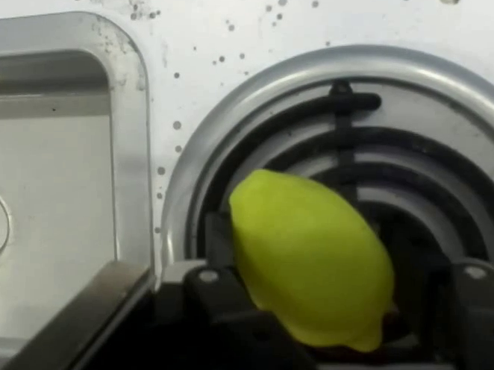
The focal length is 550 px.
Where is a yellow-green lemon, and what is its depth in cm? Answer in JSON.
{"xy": [311, 256], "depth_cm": 14.6}
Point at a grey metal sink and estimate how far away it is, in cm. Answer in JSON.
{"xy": [130, 134], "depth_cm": 20.0}
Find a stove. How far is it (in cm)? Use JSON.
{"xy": [374, 60], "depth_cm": 17.4}
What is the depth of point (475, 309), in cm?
10.0
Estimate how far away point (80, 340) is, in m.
0.096
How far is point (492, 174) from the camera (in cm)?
16.4
